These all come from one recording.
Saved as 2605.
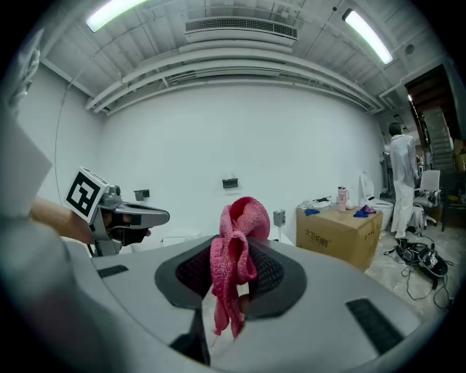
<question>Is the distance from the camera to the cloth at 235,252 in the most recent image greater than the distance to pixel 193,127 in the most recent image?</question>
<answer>No</answer>
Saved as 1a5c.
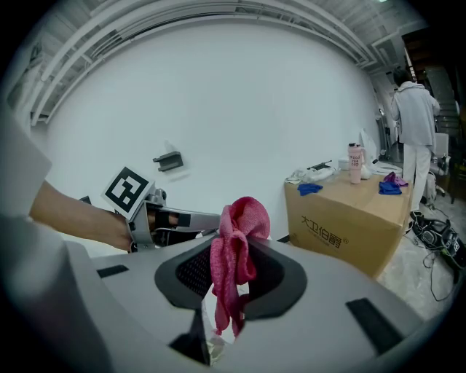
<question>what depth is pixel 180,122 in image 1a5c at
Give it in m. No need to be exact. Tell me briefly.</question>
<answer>Maybe 0.7 meters.</answer>
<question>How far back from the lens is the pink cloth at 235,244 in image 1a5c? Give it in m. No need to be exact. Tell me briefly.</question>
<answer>It's roughly 0.1 meters from the lens.</answer>
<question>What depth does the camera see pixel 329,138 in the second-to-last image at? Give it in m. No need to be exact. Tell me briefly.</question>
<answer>Around 1.3 meters.</answer>
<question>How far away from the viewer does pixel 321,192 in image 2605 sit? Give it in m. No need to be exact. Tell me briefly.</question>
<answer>About 1.3 meters.</answer>
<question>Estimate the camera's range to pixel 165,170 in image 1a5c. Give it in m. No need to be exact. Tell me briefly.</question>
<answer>The depth is 0.7 meters.</answer>
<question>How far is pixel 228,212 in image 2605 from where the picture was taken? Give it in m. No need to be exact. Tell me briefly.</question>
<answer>That's 0.1 meters.</answer>
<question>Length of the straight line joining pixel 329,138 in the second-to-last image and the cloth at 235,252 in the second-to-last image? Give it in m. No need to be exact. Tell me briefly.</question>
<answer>It's about 2.1 meters.</answer>
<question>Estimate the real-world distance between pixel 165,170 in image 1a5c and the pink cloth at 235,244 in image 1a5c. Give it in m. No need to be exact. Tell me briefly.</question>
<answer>My estimate is 0.7 meters.</answer>
